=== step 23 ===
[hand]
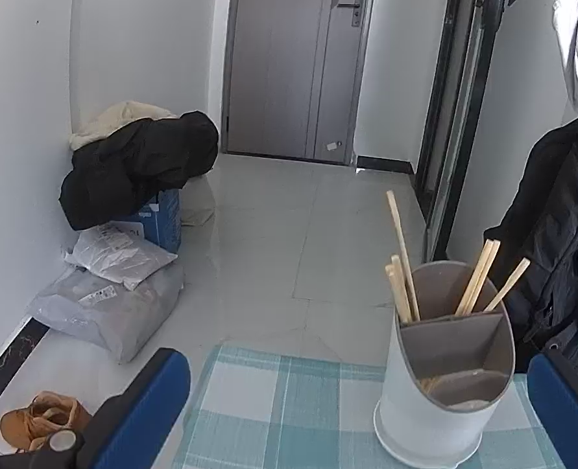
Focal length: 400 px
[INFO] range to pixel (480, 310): 334 mm
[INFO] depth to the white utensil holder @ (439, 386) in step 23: 290 mm
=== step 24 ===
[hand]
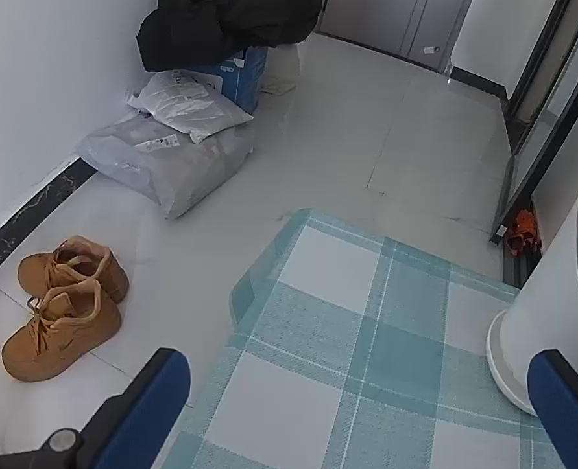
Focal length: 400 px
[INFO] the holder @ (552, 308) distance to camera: 214 mm
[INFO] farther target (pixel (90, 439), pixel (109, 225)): pixel (109, 225)
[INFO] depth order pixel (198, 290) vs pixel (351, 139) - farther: pixel (351, 139)
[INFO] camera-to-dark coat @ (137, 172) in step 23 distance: 1038 mm
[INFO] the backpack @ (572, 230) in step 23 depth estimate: 408 mm
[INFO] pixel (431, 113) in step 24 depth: 1652 mm
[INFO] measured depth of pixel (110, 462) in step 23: 66 mm
